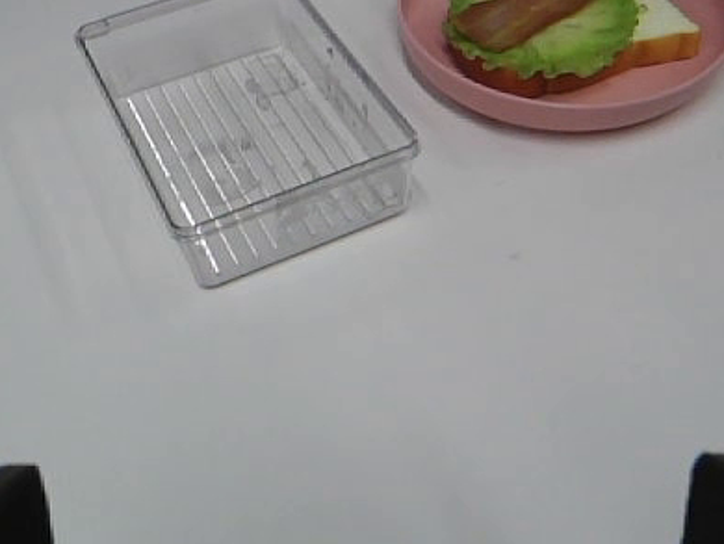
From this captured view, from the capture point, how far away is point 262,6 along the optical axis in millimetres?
576

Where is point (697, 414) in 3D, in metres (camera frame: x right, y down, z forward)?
(0.148, 0.063, 0.407)

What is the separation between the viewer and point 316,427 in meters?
0.412

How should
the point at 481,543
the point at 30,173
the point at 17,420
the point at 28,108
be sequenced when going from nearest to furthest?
the point at 481,543 → the point at 17,420 → the point at 30,173 → the point at 28,108

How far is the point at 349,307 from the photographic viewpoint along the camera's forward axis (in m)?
0.457

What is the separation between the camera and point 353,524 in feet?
1.248

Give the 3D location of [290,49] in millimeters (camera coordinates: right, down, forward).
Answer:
(-46, -143, 591)

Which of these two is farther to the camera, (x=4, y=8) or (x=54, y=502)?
(x=4, y=8)

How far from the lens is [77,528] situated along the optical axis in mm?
386

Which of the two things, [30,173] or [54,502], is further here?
[30,173]

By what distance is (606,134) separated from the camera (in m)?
0.530

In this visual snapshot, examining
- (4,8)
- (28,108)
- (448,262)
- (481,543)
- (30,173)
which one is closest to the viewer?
(481,543)

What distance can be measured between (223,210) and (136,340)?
9.4 centimetres

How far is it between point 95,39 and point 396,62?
0.183 meters

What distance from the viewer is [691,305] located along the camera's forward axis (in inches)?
17.59

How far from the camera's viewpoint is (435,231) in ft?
1.600

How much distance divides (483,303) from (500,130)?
130 mm

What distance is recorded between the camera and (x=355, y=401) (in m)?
0.420

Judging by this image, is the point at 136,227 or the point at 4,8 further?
the point at 4,8

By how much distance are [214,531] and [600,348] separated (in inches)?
7.70

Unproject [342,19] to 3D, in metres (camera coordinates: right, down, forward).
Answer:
(-0.013, -0.169, 0.616)

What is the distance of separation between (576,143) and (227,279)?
0.703 ft

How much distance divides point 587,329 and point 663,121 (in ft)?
0.537
